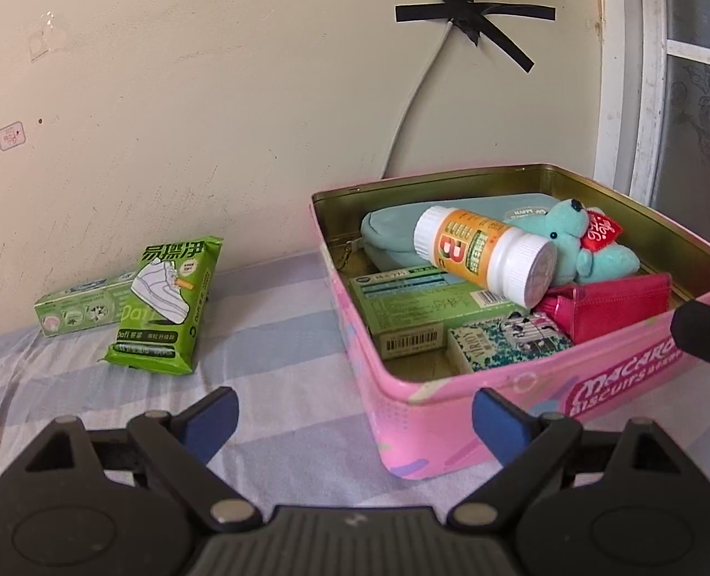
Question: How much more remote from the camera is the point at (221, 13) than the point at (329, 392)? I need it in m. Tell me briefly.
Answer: Something like 0.041 metres.

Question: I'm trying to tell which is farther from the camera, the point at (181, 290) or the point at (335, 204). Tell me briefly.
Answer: The point at (335, 204), I'd say.

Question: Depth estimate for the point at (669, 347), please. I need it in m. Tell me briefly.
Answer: Maybe 0.186 metres.

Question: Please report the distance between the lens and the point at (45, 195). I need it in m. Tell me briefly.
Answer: 0.306 metres.

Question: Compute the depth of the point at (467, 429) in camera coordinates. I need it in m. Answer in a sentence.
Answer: Its depth is about 0.170 metres.

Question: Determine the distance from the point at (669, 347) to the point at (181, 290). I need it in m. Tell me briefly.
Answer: Around 0.338 metres.

